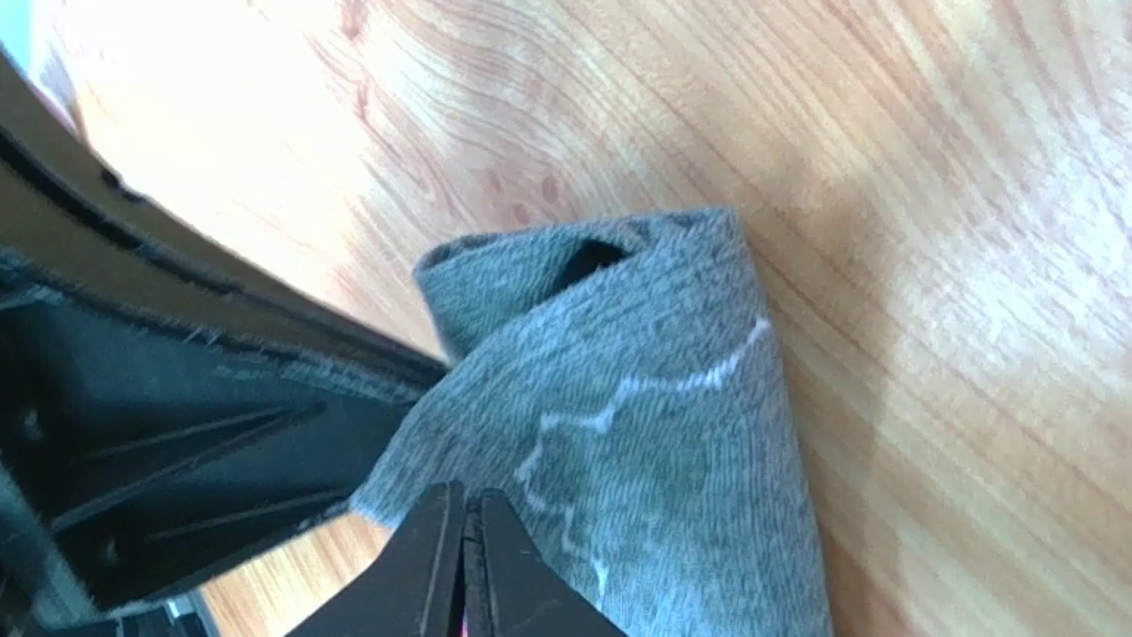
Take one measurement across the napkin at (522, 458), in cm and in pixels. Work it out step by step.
Physical size: about 6.7 cm
Opposite edges: (368, 476), (793, 427)
Size in the image = sqrt((793 - 368)^2 + (476 - 427)^2) = 428 px
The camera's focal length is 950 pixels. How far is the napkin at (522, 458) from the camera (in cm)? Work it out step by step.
Depth = focal length * physical size / size in the image = 950 * 6.7 / 428 = 14.9 cm
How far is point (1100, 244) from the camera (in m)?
0.116
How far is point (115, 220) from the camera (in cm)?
15.5
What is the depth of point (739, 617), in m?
0.143
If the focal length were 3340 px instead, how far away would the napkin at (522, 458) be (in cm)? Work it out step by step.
Depth = focal length * physical size / size in the image = 3340 * 6.7 / 428 = 52.3 cm
